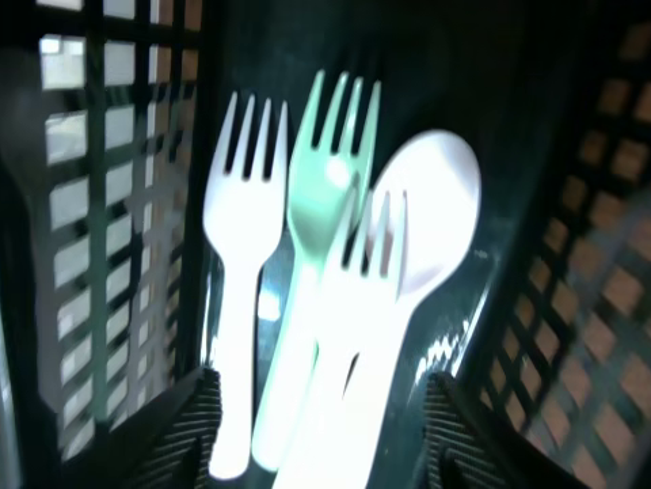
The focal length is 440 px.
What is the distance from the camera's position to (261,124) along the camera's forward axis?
0.443 feet

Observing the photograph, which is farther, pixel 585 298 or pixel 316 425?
pixel 316 425

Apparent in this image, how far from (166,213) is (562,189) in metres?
0.111

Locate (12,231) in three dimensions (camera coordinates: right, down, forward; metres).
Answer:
(-0.052, -0.002, 0.072)

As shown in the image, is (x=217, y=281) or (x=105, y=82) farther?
(x=217, y=281)

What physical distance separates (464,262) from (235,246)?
77 millimetres

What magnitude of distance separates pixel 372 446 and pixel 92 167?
0.139 m

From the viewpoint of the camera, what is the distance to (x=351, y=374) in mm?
155

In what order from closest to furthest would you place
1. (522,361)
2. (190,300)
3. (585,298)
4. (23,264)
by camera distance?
(23,264) → (585,298) → (522,361) → (190,300)

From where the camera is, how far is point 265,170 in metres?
0.137

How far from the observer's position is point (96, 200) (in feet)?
0.296

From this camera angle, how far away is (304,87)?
0.131m

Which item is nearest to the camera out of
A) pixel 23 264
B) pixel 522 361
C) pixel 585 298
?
pixel 23 264

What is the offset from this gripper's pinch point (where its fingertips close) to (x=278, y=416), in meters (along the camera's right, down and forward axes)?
(-0.017, 0.032, 0.076)

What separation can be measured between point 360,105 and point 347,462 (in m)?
0.133

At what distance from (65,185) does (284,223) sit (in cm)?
7.3

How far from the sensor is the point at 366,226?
0.435ft

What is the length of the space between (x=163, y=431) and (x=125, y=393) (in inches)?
2.42

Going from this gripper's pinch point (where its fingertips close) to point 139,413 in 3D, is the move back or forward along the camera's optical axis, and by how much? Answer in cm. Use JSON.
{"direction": "back", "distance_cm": 1.8}

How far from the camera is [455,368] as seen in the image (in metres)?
0.164

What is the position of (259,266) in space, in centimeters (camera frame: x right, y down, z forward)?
(-2.3, 0.8, 15.2)

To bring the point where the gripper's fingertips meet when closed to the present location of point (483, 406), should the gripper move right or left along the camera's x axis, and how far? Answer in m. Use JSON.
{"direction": "right", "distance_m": 0.029}

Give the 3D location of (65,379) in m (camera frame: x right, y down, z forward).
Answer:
(-0.056, 0.029, 0.094)

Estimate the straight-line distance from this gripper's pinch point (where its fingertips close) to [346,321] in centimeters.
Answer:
4.9

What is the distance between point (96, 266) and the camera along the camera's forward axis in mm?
96

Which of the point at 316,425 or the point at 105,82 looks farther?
the point at 316,425

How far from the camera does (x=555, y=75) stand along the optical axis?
0.125 metres
